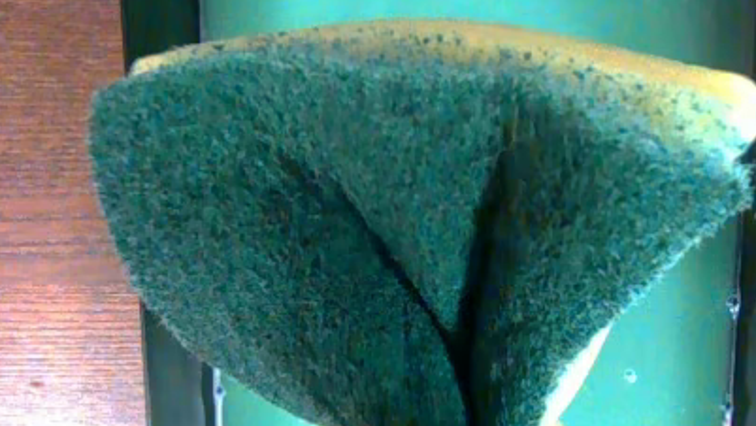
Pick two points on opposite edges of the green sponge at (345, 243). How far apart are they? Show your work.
Actual size ≈ 5.2 cm
Opposite edges: (236, 377), (519, 31)
Size in the image = √((519 − 236)² + (377 − 31)²) = 447 px
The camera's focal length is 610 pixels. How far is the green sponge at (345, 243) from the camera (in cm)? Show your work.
Depth = focal length × actual size ÷ size in the image = 610 × 5.2 ÷ 447 = 7.1 cm
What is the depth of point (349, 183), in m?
0.07
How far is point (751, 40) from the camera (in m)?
0.20
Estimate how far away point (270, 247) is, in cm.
6.9
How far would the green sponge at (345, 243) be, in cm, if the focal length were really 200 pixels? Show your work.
Depth = focal length × actual size ÷ size in the image = 200 × 5.2 ÷ 447 = 2.3 cm
